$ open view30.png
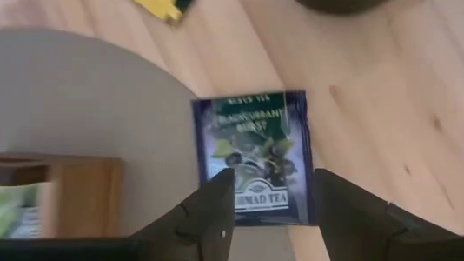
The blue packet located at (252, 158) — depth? 16.0 cm
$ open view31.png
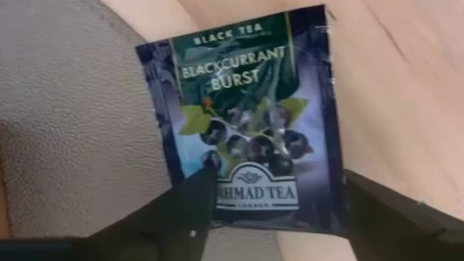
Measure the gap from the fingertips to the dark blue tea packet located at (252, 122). 3.3 cm
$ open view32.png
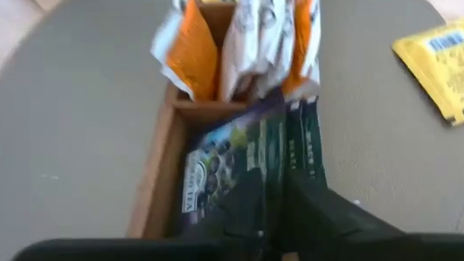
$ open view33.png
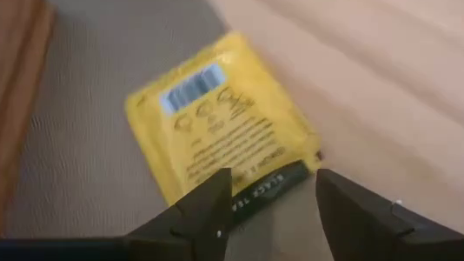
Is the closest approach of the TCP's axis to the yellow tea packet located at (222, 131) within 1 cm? no
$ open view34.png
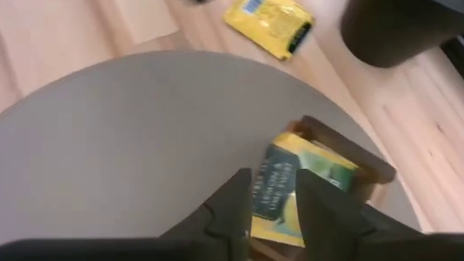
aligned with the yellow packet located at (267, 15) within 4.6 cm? no
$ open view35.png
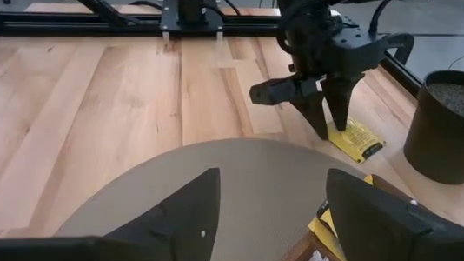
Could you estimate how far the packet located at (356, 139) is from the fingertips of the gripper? 29.8 cm
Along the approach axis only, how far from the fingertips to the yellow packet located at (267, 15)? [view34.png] 19.8 cm
